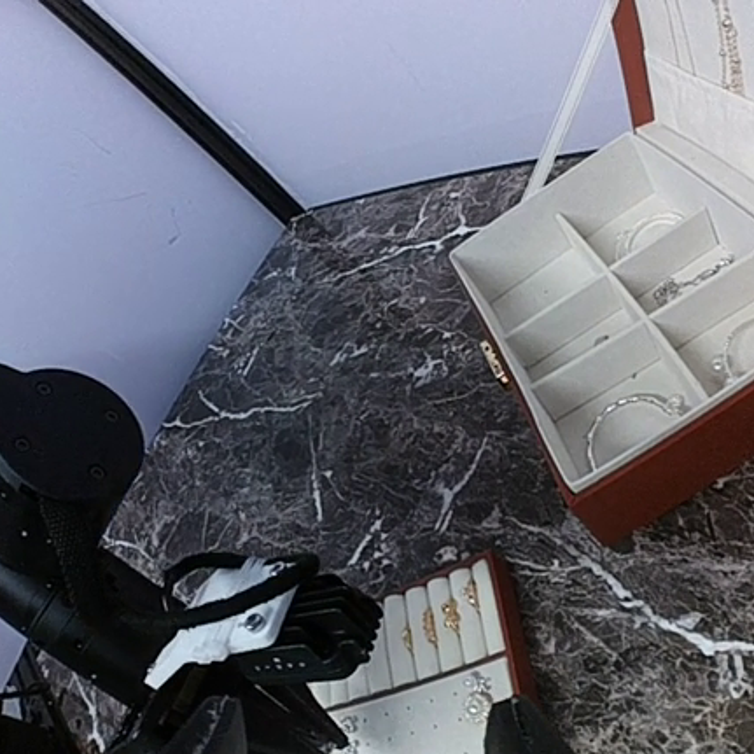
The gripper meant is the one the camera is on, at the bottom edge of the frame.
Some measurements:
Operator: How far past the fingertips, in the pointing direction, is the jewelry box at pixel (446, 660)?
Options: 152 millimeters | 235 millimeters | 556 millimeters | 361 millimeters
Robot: 152 millimeters
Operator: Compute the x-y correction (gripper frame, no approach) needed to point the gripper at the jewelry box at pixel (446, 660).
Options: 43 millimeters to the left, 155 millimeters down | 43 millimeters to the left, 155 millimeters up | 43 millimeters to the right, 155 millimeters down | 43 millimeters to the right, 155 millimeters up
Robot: 43 millimeters to the right, 155 millimeters down
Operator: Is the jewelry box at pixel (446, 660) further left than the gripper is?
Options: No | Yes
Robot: No
